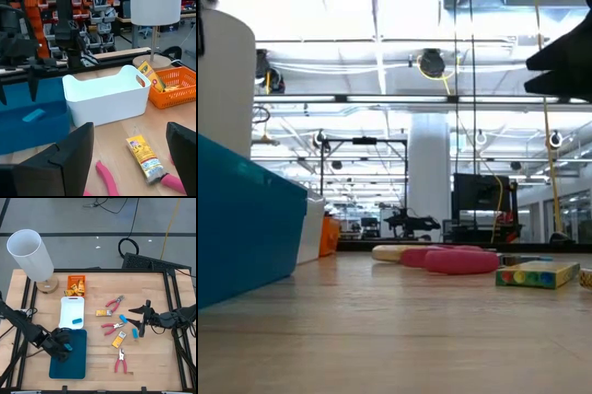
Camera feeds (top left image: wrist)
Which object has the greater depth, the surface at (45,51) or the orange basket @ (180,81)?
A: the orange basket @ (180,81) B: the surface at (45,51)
B
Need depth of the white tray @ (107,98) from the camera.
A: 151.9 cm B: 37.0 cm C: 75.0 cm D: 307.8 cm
B
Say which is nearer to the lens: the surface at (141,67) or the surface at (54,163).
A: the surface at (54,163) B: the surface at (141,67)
A
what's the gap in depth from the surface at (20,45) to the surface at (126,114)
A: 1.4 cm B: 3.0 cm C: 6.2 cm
C
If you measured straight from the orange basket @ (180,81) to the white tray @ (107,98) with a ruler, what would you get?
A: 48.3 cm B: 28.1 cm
B
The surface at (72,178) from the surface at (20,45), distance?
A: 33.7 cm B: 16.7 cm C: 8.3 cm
A
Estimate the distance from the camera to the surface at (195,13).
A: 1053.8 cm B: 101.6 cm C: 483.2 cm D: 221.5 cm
D
